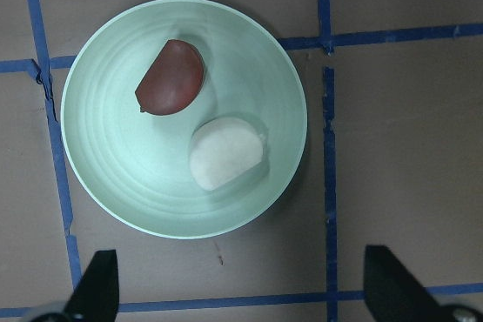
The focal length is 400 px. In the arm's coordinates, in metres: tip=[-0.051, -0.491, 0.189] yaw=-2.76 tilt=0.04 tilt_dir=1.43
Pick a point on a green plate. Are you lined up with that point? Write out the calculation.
Green plate: pixel (128, 154)
Spot straight below the gripper: (228, 158)
Offset right in the image ≈ -0.087 m
Offset up in the image ≈ -0.005 m
Image right, in the arm's axes = (cos(yaw), sin(yaw)) = (cos(-2.76), sin(-2.76)) = (-0.928, -0.372)
Image up, in the arm's axes = (-sin(yaw), cos(yaw)) = (0.372, -0.928)
Move = offset right × image right + offset up × image up = -0.087 × (-0.928, -0.372) + (-0.005) × (0.372, -0.928) = (0.079, 0.037) m
Goal = tip + move = (-0.051, -0.491) + (0.079, 0.037) = (0.028, -0.454) m
Length of the move = √(0.079² + 0.037²) = 0.087 m
Lined up (within 0.02 m)? 0.087 ≥ 0.02, so no
